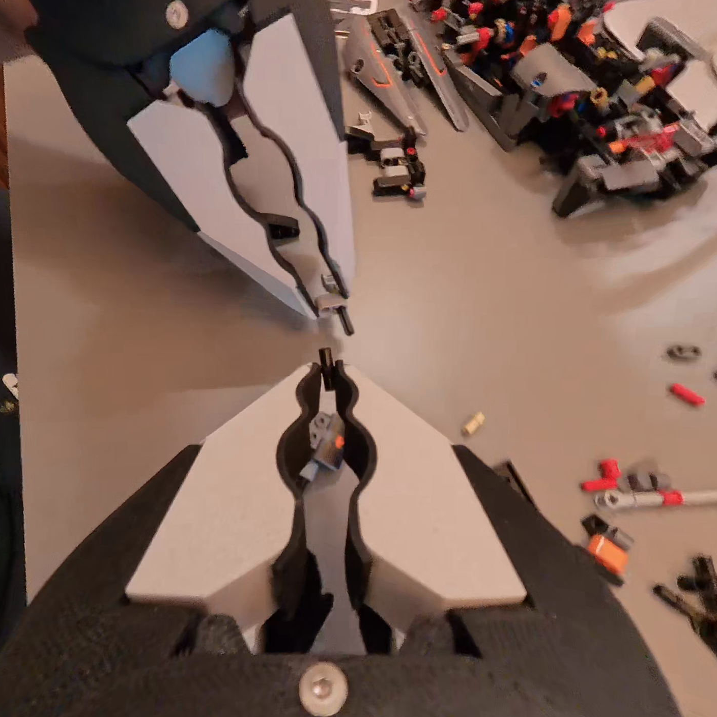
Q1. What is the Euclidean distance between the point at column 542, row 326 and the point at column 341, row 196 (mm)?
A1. Around 135 mm

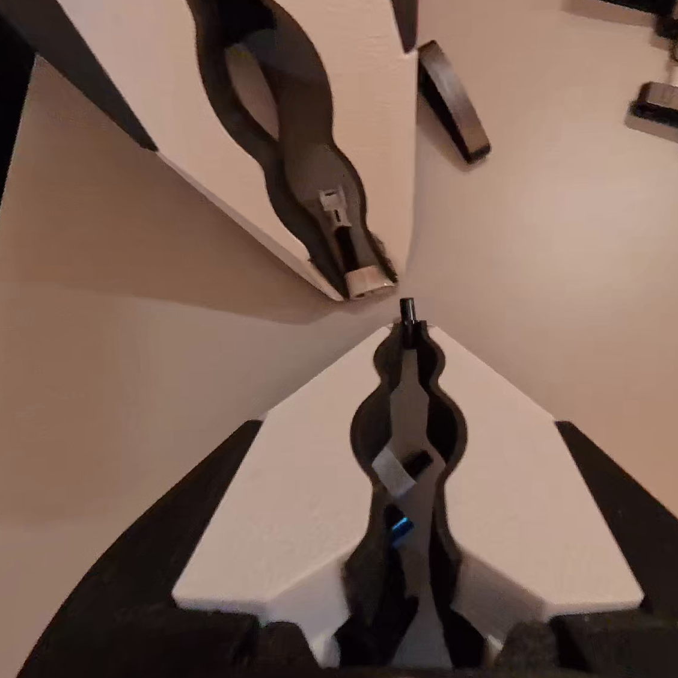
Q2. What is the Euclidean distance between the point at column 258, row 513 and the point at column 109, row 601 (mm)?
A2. Around 21 mm

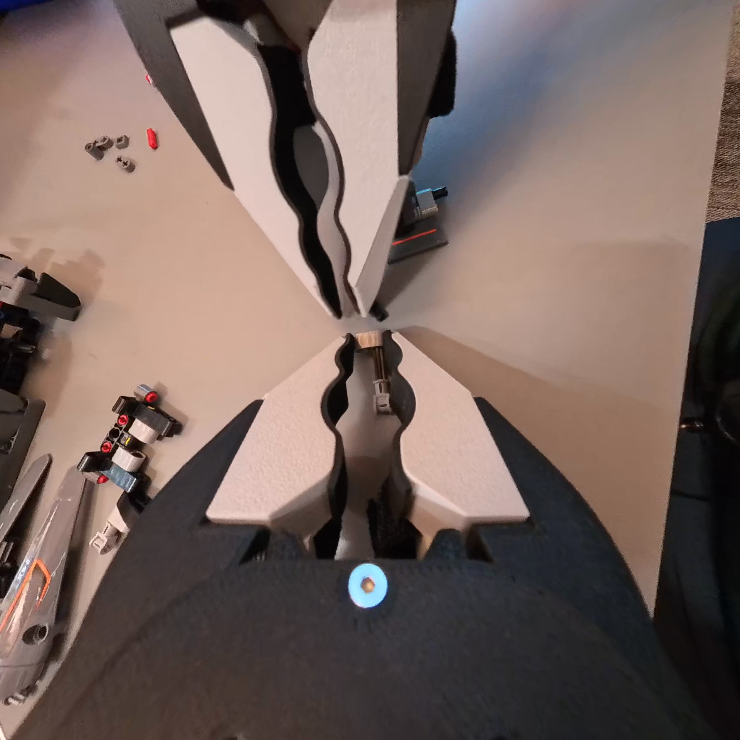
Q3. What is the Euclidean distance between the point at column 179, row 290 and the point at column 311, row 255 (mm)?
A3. Around 109 mm

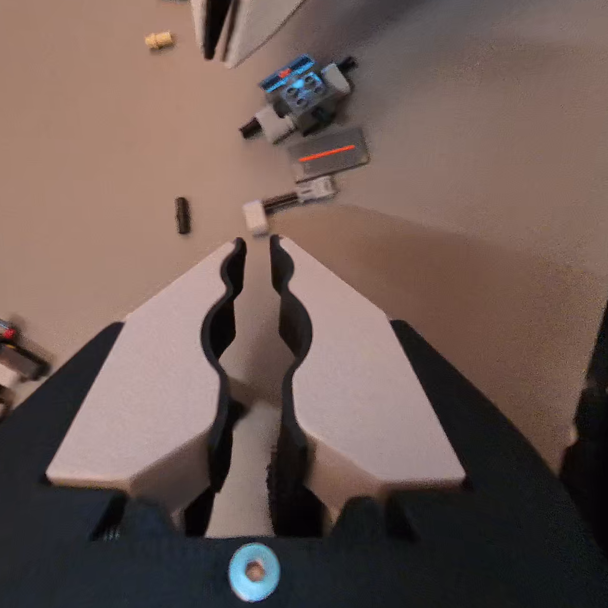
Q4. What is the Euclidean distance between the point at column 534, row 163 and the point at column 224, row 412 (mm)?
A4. Around 170 mm

